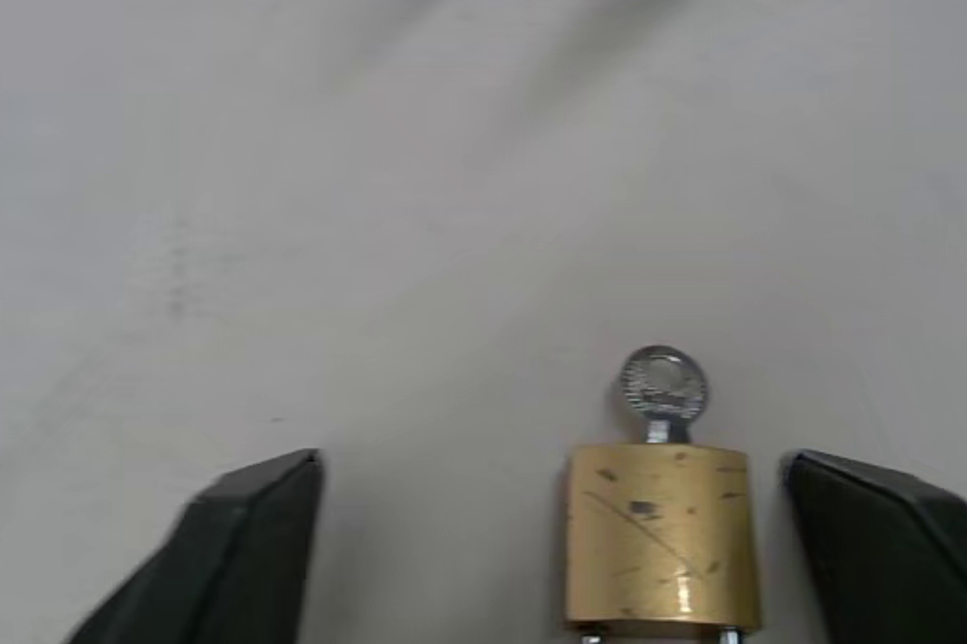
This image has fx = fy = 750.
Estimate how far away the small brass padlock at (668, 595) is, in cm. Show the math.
True size: about 2.3 cm
Edge pixels: (567, 595), (757, 595)
Size in the image = 757 - 567 = 190 px
Distance from the camera = focal length * true size / size in the image = 750 * 2.3 / 190 = 9.1 cm
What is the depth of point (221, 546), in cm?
7.0
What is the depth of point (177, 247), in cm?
11.8
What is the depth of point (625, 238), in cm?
11.7
